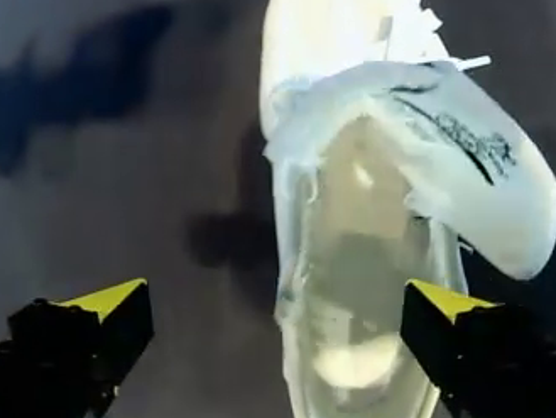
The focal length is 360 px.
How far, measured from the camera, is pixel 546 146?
196 mm

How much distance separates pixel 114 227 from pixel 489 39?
0.300 metres

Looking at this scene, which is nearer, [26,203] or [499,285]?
[499,285]

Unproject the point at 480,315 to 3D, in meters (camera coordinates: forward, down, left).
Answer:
(0.078, 0.029, -0.051)

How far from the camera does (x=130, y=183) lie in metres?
0.240

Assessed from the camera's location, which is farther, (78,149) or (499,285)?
(78,149)

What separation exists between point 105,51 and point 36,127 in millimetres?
93

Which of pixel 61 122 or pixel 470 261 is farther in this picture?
pixel 61 122

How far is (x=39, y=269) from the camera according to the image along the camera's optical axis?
265mm

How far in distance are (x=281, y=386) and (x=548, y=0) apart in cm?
35.5

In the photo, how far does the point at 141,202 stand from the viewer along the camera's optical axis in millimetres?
241

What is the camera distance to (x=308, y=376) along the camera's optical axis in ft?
0.511

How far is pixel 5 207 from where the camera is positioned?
265 mm

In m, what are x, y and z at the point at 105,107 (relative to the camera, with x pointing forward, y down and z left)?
(0.237, -0.071, 0.129)

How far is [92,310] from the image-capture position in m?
0.078

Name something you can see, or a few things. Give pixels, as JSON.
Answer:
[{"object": "tongue", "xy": [460, 151]}]

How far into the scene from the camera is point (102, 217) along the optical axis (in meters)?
0.247

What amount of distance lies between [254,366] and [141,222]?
5.15 inches
